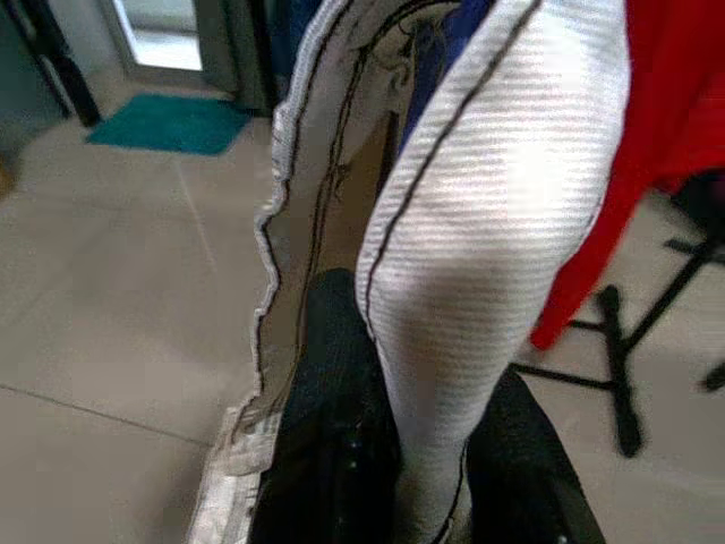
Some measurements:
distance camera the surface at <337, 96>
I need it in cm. 9.4 centimetres
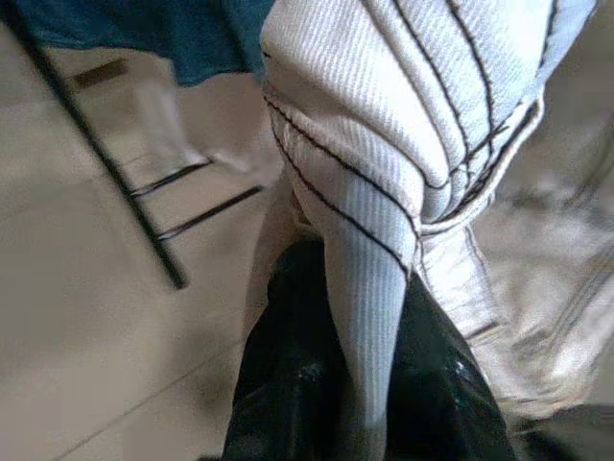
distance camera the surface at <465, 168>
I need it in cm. 6.7 centimetres
